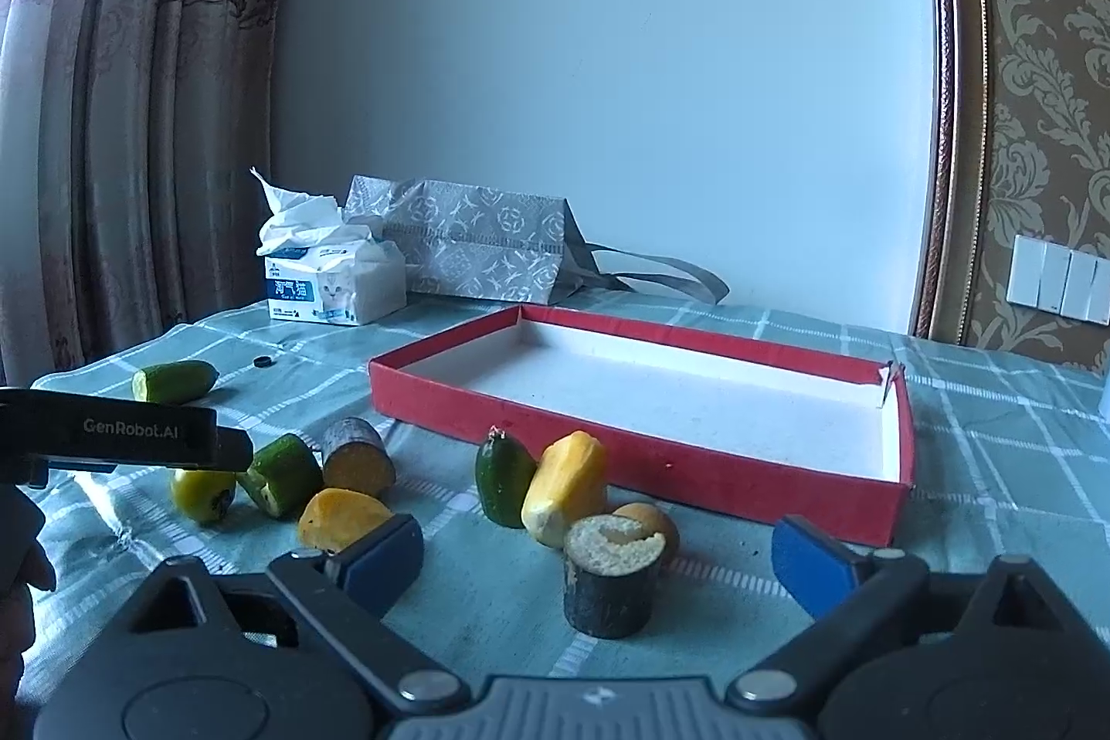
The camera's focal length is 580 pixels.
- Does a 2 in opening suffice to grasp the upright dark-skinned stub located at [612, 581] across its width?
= Yes.
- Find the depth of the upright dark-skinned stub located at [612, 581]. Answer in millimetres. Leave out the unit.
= 181
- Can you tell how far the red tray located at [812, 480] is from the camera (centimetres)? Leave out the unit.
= 24
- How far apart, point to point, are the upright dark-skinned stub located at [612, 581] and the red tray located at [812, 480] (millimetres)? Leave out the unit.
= 107
